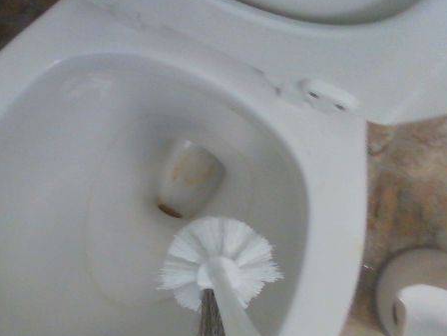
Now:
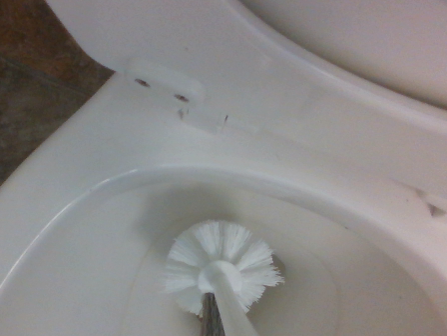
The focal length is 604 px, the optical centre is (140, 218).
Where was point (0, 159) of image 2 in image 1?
hidden
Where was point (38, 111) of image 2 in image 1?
hidden
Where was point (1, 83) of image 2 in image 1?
[22, 17]
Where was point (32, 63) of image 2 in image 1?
[48, 3]
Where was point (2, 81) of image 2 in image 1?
[23, 16]
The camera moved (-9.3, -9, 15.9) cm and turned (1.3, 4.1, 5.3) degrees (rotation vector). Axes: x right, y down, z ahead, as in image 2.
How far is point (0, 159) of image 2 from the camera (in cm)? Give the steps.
Match in image 1: hidden, so can't triangulate
Depth ~ 66.6 cm
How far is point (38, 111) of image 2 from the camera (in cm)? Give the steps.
Match in image 1: hidden, so can't triangulate
Depth ~ 67.2 cm
